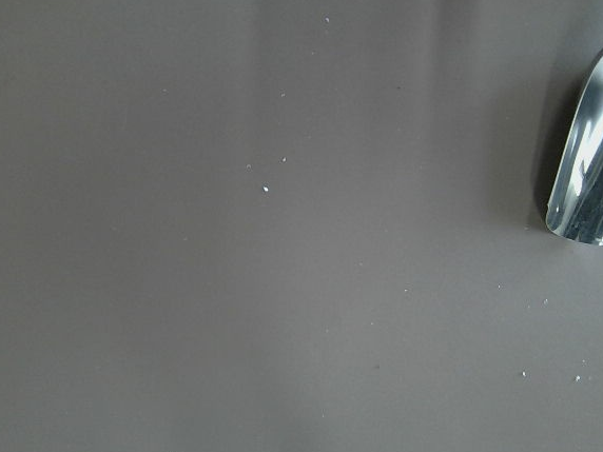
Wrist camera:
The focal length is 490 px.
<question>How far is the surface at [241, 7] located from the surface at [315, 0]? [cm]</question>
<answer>The distance is about 4.8 centimetres.</answer>
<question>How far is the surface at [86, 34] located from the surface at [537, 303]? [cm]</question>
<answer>The distance is about 35.3 centimetres.</answer>
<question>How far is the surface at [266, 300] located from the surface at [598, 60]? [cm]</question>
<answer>The distance is about 26.4 centimetres.</answer>
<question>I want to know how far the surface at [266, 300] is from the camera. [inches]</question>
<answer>Depth: 13.2 inches.</answer>
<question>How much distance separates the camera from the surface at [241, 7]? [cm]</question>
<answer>Roughly 31.5 centimetres from the viewpoint.</answer>
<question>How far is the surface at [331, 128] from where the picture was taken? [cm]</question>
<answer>32.4 centimetres from the camera.</answer>
